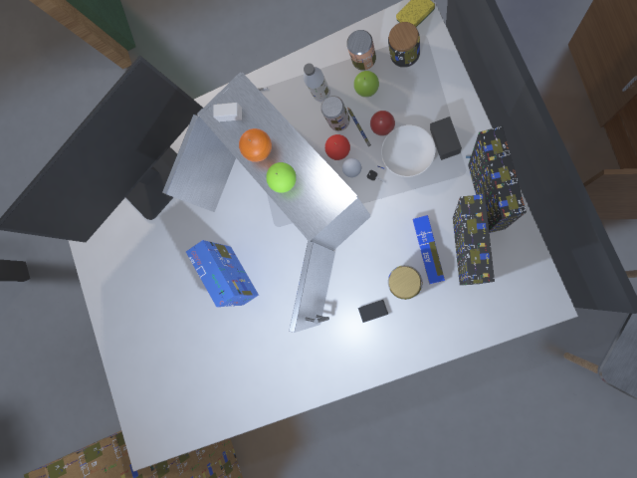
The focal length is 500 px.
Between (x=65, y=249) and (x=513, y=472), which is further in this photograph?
(x=65, y=249)

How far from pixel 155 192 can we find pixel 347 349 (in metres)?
0.78

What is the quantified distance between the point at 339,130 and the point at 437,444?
1454 millimetres

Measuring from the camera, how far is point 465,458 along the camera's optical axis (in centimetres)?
215.3

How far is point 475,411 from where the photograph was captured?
2163mm

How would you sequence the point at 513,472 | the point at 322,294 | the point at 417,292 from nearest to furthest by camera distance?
the point at 417,292 → the point at 322,294 → the point at 513,472

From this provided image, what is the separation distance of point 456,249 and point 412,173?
0.25m

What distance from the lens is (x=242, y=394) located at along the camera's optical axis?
59.09 inches

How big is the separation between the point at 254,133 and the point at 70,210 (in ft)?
2.00

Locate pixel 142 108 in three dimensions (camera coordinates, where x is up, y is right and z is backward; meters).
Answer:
(0.345, -0.463, -1.331)

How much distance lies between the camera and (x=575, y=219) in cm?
127.4

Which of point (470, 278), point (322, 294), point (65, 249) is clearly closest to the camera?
point (470, 278)

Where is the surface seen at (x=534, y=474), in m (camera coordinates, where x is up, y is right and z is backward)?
(-0.975, 0.896, -2.091)

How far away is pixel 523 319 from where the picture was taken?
136.1 centimetres

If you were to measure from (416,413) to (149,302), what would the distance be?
127.6 centimetres

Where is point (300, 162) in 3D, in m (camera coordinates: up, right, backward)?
(0.184, -0.044, -1.220)

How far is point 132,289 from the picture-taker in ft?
5.29

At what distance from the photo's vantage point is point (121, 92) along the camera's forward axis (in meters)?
1.23

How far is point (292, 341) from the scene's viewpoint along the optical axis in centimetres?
148.6

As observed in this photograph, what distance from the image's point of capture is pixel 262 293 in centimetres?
152.0

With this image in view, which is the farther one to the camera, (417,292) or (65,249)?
(65,249)

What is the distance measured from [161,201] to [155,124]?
0.28m
